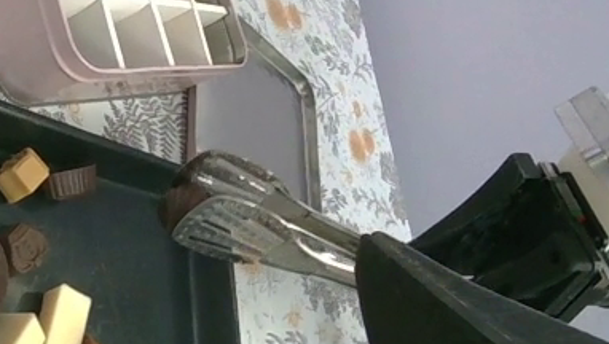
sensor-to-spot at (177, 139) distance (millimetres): 478
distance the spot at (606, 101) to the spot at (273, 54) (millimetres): 325
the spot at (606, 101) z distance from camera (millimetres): 373
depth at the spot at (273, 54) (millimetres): 635
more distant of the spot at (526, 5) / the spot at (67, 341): spot at (526, 5)
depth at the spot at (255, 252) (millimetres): 353
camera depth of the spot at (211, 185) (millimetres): 335
